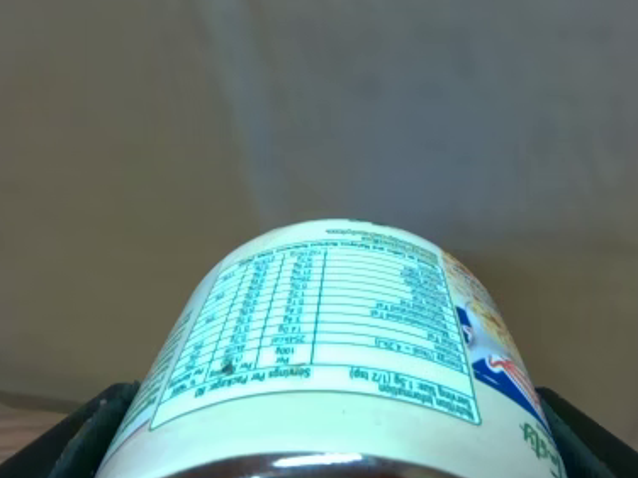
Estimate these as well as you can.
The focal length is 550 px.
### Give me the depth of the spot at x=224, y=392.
That's 7.0 cm.

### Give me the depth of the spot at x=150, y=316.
That's 26.1 cm.

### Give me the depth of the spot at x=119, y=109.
That's 19.1 cm.

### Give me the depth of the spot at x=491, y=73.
That's 15.0 cm.

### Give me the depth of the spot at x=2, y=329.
That's 30.4 cm.

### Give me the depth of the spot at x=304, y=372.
That's 7.0 cm.

